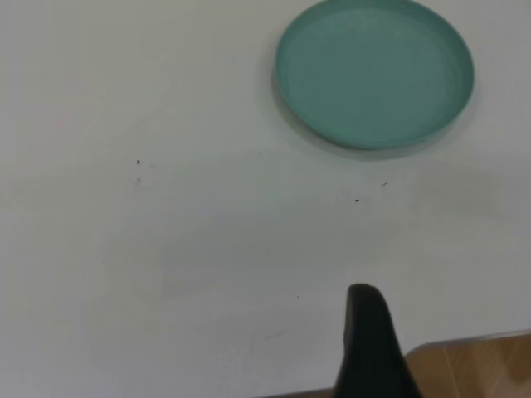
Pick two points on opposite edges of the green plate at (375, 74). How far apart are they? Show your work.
Physical size ≈ 19.7 cm
Opposite edges: (276, 74), (473, 74)
Size in pixels = 473 - 276 = 197 px
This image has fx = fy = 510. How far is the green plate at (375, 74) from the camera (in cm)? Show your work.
Depth = focal length · physical size / size in pixels = 510 · 19.7 / 197 = 51.0 cm
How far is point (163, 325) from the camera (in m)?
0.424
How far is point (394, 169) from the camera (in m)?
0.485
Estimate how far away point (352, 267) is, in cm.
44.3
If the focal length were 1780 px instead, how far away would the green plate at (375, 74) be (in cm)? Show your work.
Depth = focal length · physical size / size in pixels = 1780 · 19.7 / 197 = 178.0 cm
